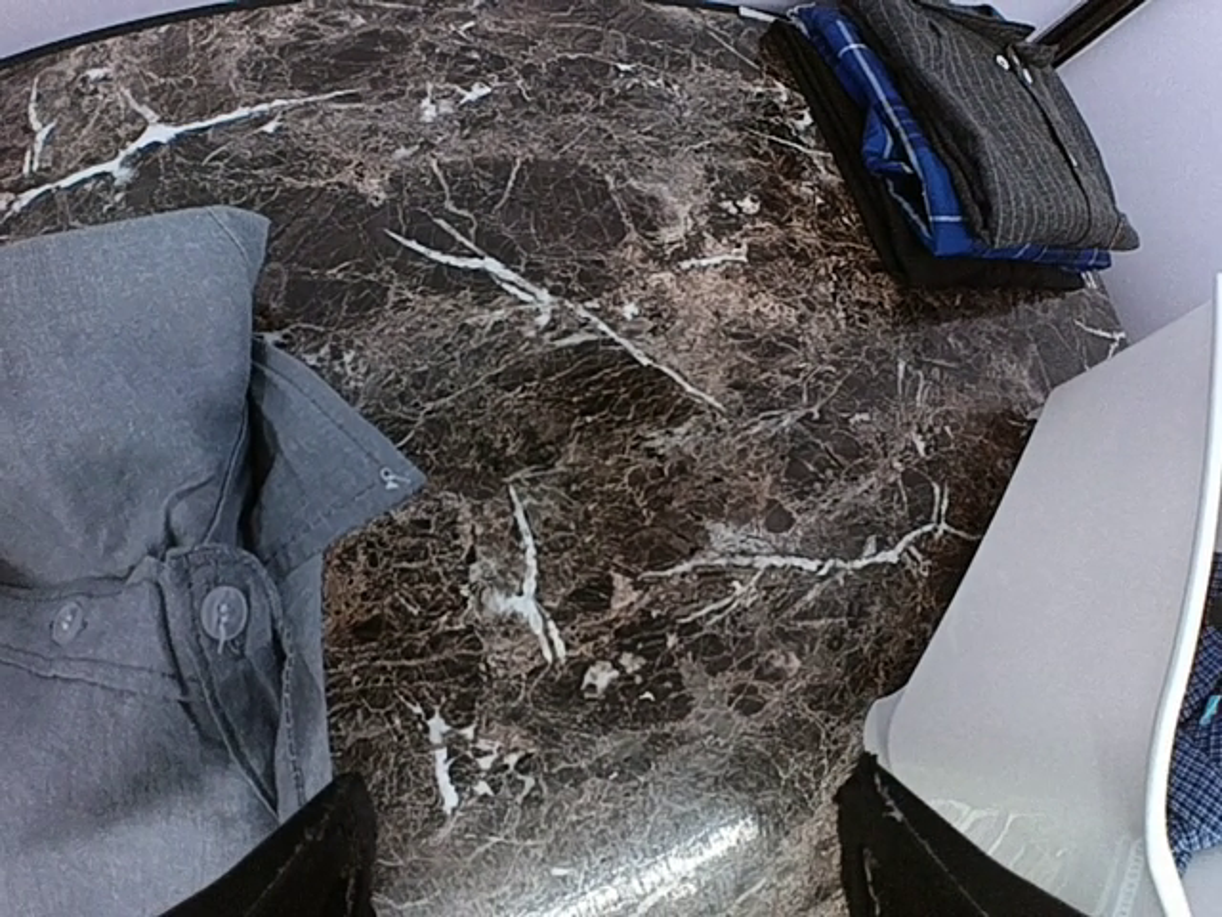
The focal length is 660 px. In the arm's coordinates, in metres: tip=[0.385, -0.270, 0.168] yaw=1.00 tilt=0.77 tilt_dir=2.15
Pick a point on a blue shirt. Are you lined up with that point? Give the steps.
Blue shirt: pixel (898, 151)
Where the gripper would land if it went straight down: (459, 710)
Gap right in the image ≈ 0.228 m
Gap up in the image ≈ 0.288 m
Image right, in the arm's axes = (cos(yaw), sin(yaw)) = (cos(1.00), sin(1.00)) = (0.540, 0.841)
Image up, in the arm's axes = (-sin(yaw), cos(yaw)) = (-0.841, 0.540)
Move = gap right × image right + gap up × image up = 0.228 × (0.540, 0.841) + 0.288 × (-0.841, 0.540) = (-0.119, 0.347) m
New position = tip + move = (0.385, -0.270) + (-0.119, 0.347) = (0.266, 0.077) m
Length of the move = √((-0.119)² + 0.347²) = 0.367 m
Lined up (within 0.02 m)? 0.367 ≥ 0.02, so no
